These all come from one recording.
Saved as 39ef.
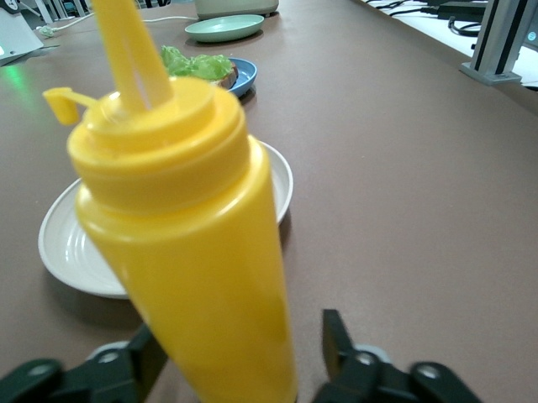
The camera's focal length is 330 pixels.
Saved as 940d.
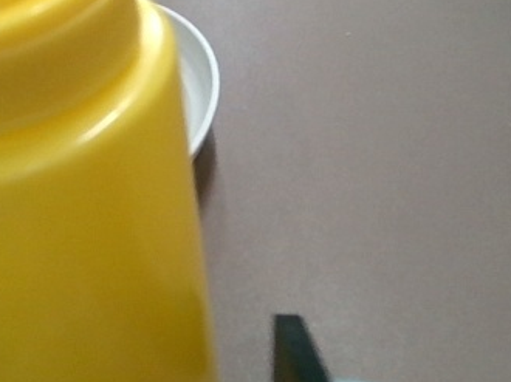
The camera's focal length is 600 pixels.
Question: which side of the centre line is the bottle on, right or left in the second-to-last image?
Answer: left

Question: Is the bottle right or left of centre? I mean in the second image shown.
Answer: left

